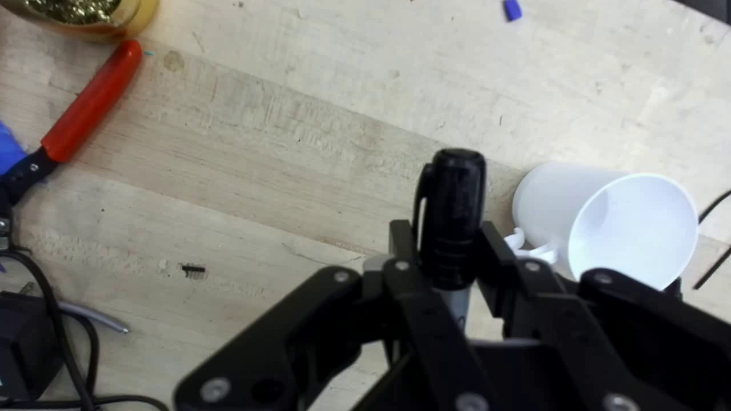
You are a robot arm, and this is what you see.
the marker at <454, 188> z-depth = 144 mm
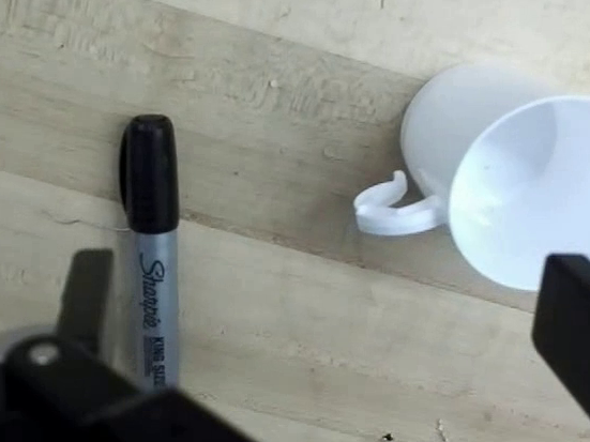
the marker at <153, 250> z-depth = 342 mm
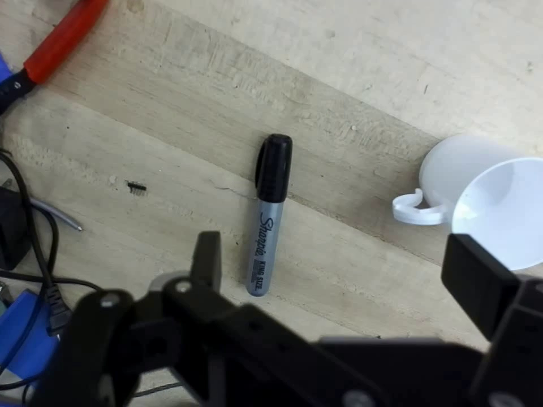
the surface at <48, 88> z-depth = 312 mm
